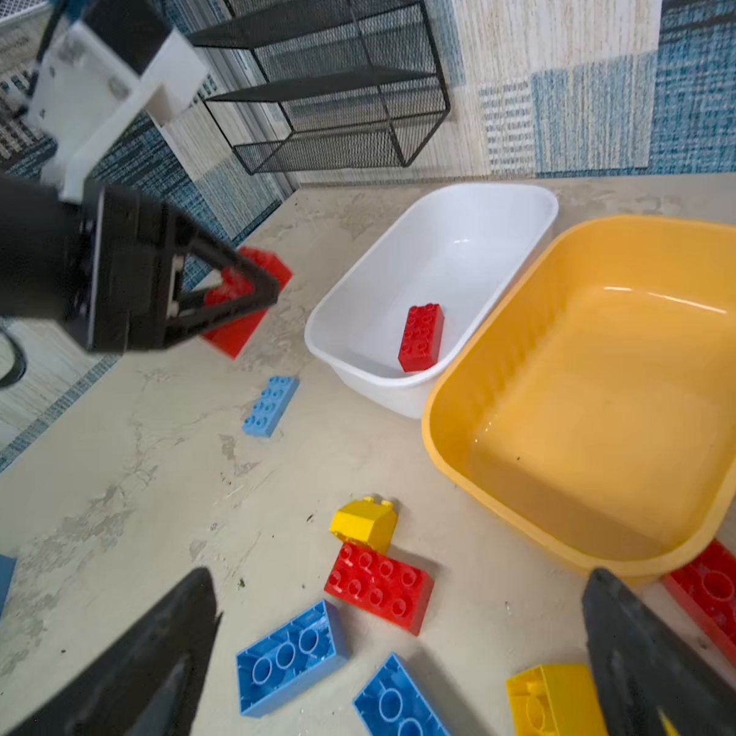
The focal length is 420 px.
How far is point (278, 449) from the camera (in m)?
0.388
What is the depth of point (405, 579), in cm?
25.5
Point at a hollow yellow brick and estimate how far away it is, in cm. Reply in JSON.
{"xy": [364, 522], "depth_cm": 27.6}
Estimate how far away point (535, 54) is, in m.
0.465
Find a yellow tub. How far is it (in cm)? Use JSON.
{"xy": [600, 405], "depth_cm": 30.1}
